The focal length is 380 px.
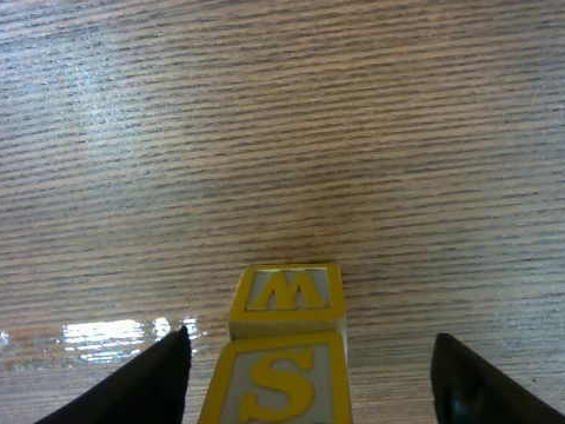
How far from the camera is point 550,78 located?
9.8 centimetres

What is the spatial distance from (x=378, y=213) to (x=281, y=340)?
1.86 inches

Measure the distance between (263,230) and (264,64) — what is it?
0.159 feet

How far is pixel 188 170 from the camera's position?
11.6 cm

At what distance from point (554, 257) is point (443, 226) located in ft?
0.125

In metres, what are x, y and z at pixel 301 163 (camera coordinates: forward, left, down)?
(0.112, -0.006, -0.014)

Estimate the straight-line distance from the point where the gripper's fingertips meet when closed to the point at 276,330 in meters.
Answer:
0.010

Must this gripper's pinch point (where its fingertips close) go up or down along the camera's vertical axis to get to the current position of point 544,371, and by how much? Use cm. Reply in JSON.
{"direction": "down", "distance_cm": 2.2}

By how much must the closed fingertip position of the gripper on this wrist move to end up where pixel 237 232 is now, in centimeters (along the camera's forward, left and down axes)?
(2.6, 2.1, -2.8)

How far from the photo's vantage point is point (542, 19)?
0.093m

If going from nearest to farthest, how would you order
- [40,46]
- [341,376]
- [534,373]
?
[341,376]
[40,46]
[534,373]

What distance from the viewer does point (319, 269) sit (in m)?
0.117

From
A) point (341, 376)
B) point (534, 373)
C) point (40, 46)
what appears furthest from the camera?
point (534, 373)

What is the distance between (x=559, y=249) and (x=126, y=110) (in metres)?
0.137

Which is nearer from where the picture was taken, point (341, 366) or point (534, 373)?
point (341, 366)

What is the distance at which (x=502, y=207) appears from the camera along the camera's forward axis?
11.0 cm

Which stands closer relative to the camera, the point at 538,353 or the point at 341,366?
the point at 341,366

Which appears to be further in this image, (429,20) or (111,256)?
(111,256)

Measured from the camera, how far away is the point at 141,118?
112mm

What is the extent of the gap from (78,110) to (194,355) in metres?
0.088

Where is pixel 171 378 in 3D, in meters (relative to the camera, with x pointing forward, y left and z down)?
(0.085, 0.024, 0.036)

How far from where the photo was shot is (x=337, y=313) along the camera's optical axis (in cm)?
9.7

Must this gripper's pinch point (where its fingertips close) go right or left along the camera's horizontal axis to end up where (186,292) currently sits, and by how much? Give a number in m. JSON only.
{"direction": "left", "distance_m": 0.039}

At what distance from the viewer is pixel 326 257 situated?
0.397 feet

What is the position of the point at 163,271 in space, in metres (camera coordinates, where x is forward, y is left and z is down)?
(0.128, 0.039, 0.019)

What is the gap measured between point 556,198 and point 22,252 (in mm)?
169

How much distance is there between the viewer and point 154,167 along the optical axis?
0.383ft
